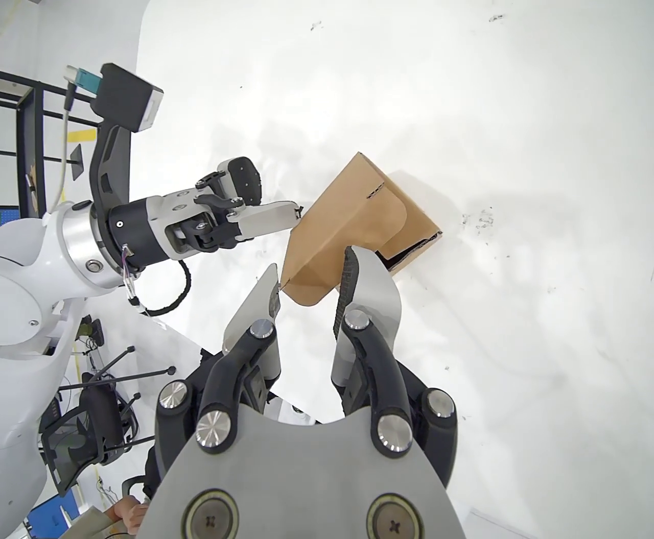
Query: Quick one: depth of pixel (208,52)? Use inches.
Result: 13.4 in
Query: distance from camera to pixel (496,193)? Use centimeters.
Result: 19.5 cm
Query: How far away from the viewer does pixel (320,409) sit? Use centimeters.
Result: 31.7 cm
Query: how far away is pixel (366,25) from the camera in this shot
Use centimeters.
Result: 23.0 cm
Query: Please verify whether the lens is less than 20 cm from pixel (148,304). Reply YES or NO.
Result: NO
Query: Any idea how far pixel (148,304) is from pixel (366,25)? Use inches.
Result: 21.6 in
